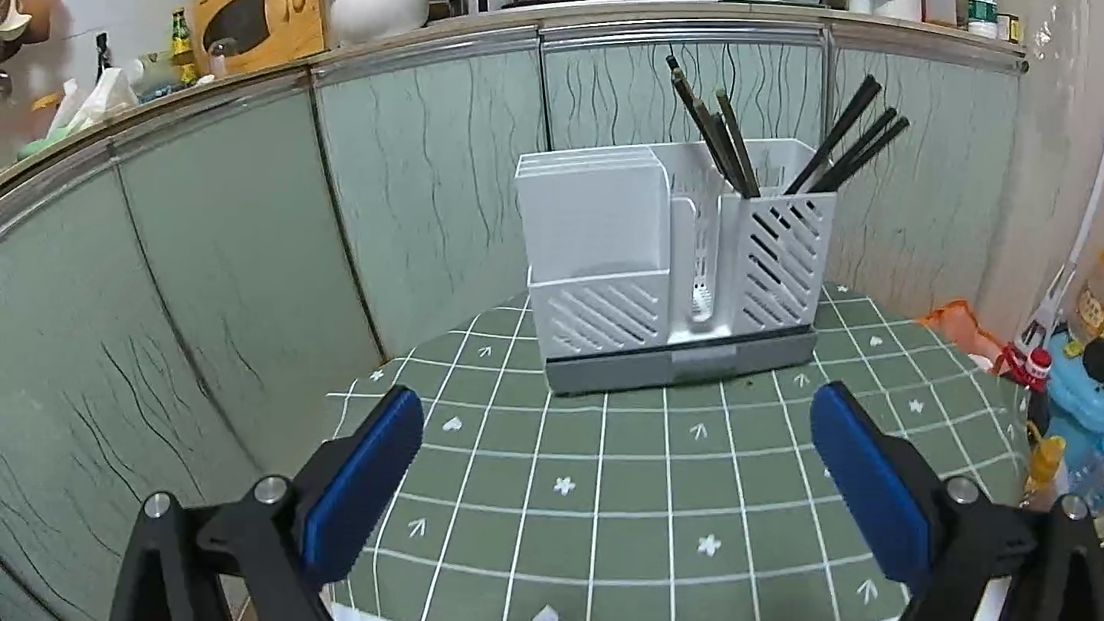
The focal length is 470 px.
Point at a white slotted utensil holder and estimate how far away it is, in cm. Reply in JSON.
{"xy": [747, 262], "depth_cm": 35.1}
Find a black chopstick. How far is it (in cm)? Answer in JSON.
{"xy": [901, 124], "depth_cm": 27.4}
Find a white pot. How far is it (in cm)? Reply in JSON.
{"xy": [389, 6], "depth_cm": 65.8}
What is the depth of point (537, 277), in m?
0.362
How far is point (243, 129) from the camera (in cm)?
55.7
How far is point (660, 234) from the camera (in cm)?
34.3
